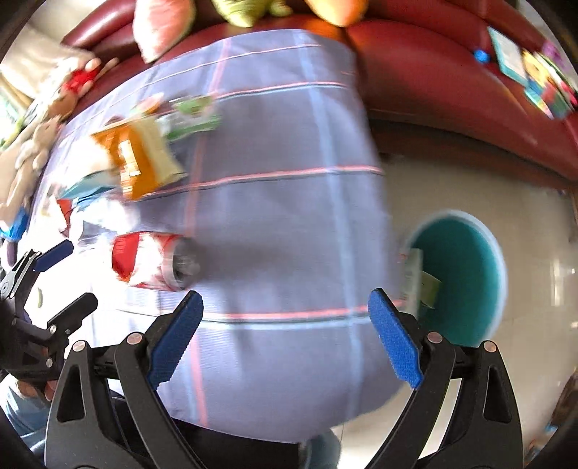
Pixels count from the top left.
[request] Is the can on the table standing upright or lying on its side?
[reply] Lying on its side
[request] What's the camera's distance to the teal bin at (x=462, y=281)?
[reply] The camera is 32.2 cm from the teal bin at (x=462, y=281).
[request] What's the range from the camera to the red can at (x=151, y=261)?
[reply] I'd say 16.9 cm.
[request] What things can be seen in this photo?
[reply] A can, several crumpled wrappers, a table with a checked cloth, a bin, a sofa with cushions, and some stuffed toys.
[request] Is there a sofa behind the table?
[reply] Yes, there is
